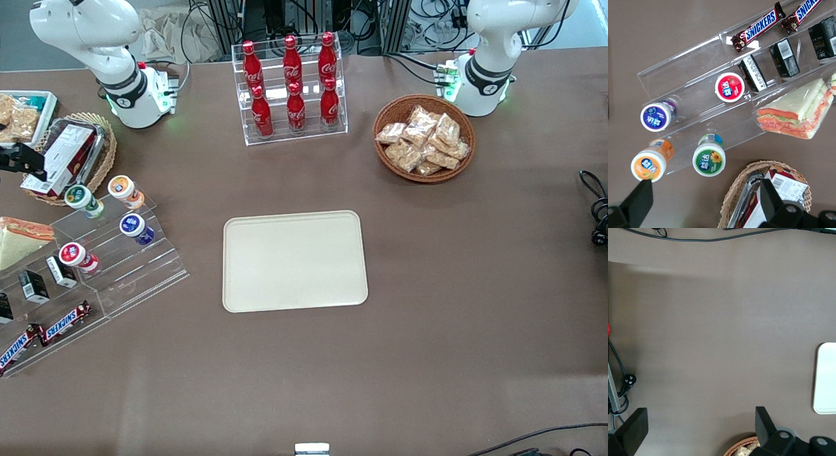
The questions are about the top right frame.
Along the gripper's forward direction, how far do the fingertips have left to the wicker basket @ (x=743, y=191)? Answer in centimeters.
32.4
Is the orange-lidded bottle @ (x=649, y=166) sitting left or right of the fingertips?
left
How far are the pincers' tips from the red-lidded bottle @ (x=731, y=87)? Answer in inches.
8.8
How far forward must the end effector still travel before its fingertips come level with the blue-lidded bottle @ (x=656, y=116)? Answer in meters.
0.205
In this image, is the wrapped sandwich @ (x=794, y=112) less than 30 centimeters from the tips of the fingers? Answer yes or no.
yes
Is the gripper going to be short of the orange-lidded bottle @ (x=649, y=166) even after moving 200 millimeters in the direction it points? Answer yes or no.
no
